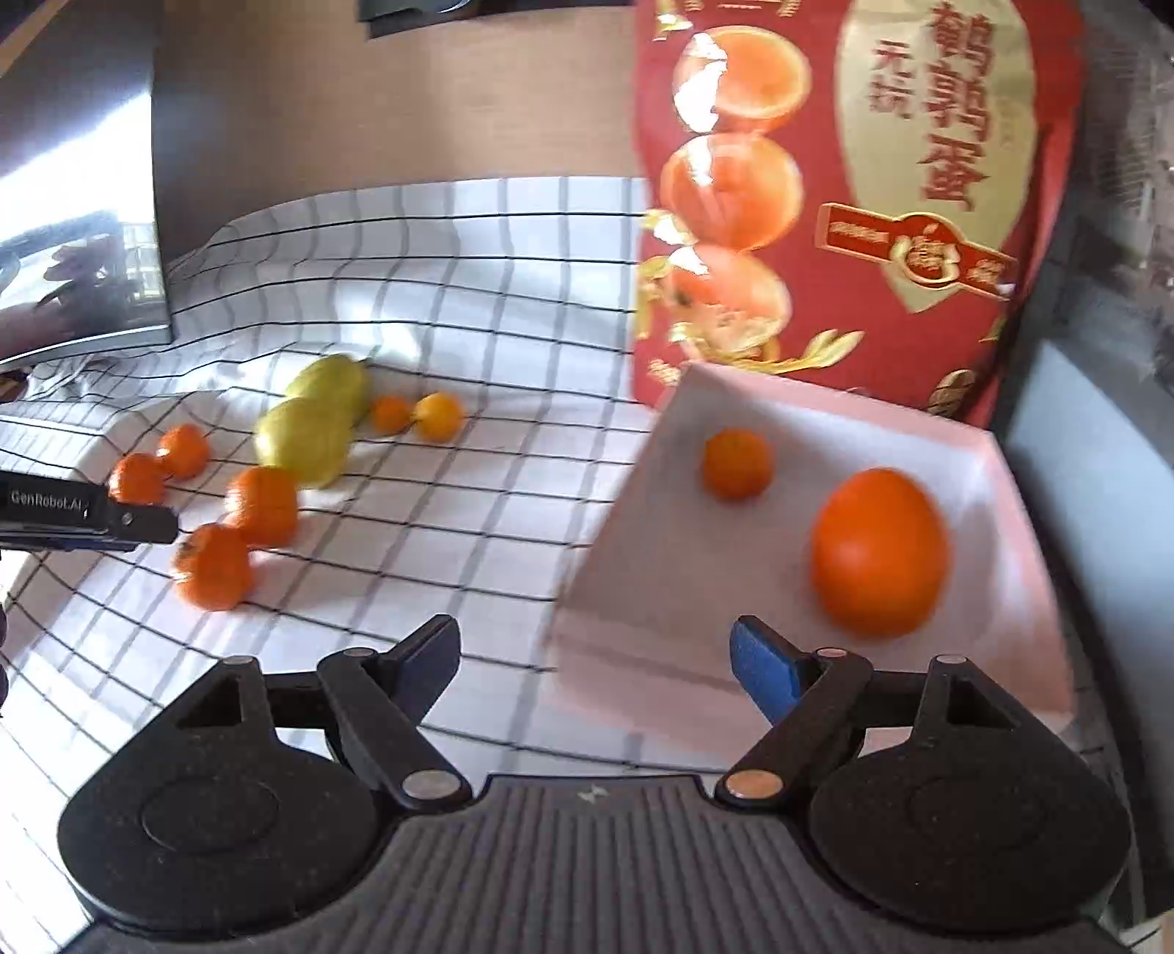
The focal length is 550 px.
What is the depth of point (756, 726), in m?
0.176
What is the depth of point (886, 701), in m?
0.079
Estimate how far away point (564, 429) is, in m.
0.382
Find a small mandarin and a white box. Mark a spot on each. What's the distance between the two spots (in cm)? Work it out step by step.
Small mandarin: pixel (739, 462), depth ≈ 30.3 cm
White box: pixel (976, 470), depth ≈ 27.1 cm
Gap in the image plane ≈ 14.8 cm
Depth gap = 30.3 − 27.1 = 3.2 cm
Straight-line distance = √(gap in the image plane² + depth gap²) = √(14.8² + 3.2²) = 15.1 cm
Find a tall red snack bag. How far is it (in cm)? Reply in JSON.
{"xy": [844, 183], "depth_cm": 23.3}
